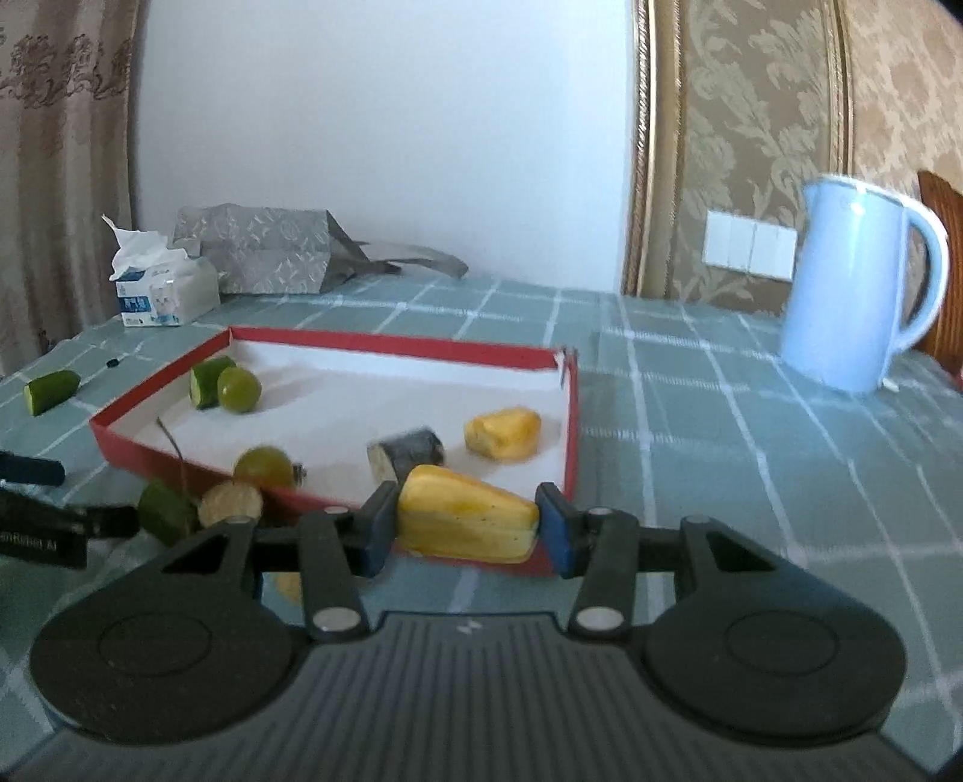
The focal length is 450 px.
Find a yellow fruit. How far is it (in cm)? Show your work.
Position in the image: (503, 435)
Opposite edges: (464, 434), (540, 434)
Size in the image = 540 - 464 = 76 px
Real size ≈ 4.7 cm
Distance = focal length * real size / size in the image = 450 * 4.7 / 76 = 27.8 cm
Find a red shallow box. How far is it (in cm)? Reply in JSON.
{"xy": [339, 392], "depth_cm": 34.4}
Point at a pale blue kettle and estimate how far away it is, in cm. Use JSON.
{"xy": [844, 332], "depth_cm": 35.5}
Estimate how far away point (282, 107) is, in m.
0.768
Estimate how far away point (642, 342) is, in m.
0.464
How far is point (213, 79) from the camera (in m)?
0.759
